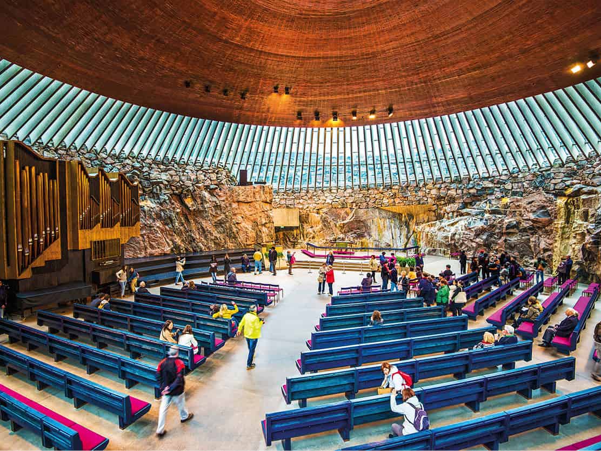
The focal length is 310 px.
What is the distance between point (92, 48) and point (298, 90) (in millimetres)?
6930

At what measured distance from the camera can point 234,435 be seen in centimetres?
347

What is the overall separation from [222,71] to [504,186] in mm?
19999

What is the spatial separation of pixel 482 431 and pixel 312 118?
14492 millimetres

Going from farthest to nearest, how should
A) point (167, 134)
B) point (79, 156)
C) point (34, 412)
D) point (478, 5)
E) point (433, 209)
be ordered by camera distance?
point (433, 209)
point (167, 134)
point (79, 156)
point (478, 5)
point (34, 412)

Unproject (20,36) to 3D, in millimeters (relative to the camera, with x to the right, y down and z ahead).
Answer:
(-7631, -5145, 8236)

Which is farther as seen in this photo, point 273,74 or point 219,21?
point 273,74

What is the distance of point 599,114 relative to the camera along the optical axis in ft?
50.6

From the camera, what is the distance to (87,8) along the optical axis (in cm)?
747

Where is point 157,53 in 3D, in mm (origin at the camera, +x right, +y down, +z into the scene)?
(-4471, -5368, 9531)

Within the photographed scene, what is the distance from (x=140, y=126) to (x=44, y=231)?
11.3 m

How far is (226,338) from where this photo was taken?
19.4 feet

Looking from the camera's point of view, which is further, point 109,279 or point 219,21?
point 109,279

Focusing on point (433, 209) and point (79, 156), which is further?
point (433, 209)

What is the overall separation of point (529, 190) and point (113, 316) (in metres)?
23.2

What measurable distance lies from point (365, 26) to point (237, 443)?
33.0 feet

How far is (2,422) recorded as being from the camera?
3702 millimetres

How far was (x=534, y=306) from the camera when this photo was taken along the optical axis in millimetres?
6591

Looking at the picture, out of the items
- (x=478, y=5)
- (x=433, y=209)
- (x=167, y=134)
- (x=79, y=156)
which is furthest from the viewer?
(x=433, y=209)

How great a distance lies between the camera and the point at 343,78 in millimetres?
11567

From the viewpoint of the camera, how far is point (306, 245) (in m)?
24.3

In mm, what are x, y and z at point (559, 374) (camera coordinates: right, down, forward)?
(3565, 2053, 4340)

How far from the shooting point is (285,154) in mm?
24808
